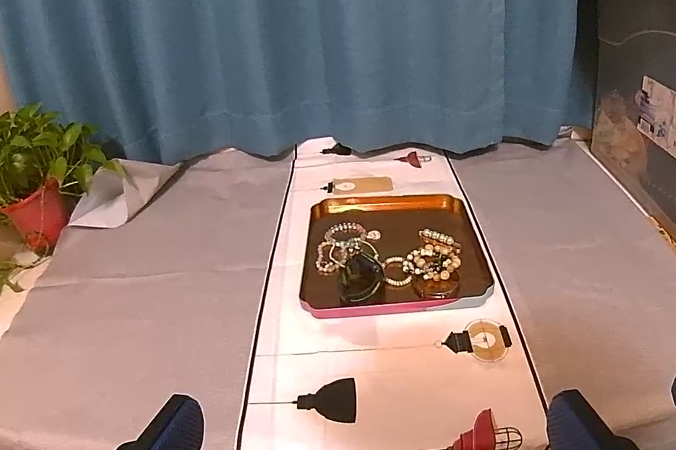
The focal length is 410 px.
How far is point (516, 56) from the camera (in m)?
0.693
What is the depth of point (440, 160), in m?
0.819
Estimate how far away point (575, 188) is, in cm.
71.3
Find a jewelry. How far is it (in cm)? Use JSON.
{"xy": [397, 259], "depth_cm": 58.1}
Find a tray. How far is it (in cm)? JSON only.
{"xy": [397, 217], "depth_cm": 66.8}
